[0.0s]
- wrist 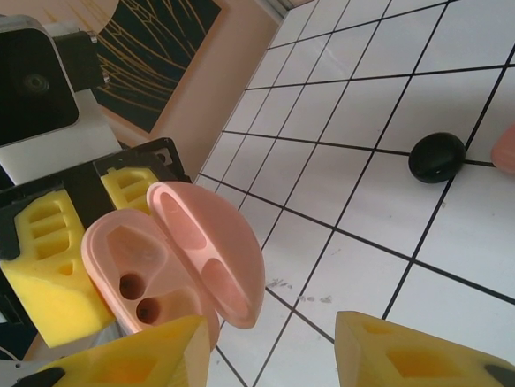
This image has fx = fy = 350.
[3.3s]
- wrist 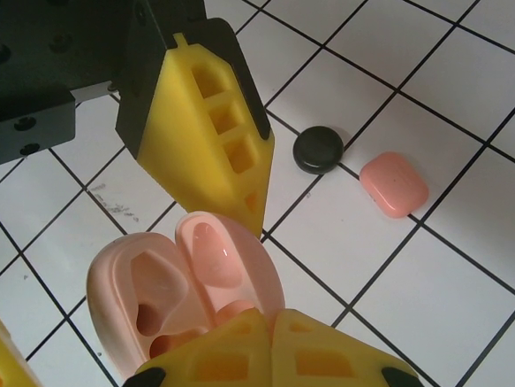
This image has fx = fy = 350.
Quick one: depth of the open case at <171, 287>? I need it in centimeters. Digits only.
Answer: 9.1
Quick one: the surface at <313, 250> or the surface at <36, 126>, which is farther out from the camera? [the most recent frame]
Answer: surface at <313, 250>
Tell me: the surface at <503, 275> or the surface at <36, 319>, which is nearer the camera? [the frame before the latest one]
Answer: surface at <36, 319>
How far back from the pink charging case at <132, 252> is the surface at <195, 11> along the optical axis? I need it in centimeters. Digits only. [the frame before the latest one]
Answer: 62.5
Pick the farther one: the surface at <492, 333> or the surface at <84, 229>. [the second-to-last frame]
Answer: surface at <492, 333>
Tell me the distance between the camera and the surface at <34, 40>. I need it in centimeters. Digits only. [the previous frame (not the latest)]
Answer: 13.3
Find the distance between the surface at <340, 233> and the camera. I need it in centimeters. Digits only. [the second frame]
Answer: 32.5
